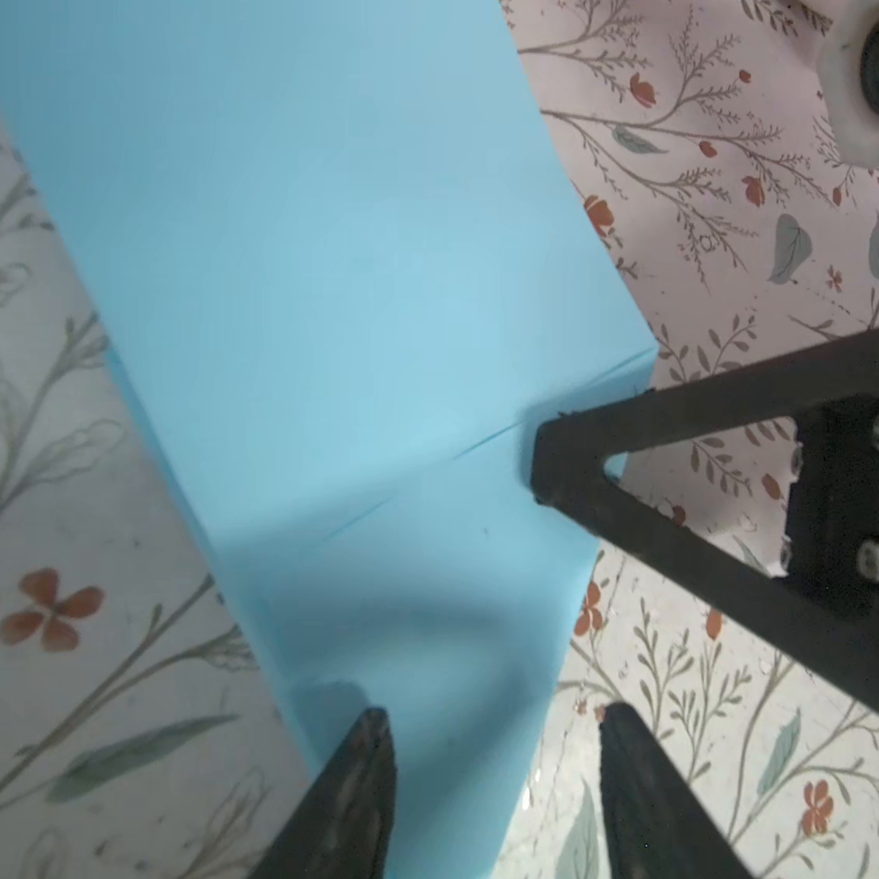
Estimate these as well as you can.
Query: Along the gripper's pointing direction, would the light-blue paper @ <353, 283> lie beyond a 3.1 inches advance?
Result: Nope.
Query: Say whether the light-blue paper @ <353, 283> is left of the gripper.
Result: Yep.
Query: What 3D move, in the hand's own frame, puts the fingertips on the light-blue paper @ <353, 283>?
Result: 1.2 inches left / 2.6 inches up / 1.9 inches forward.
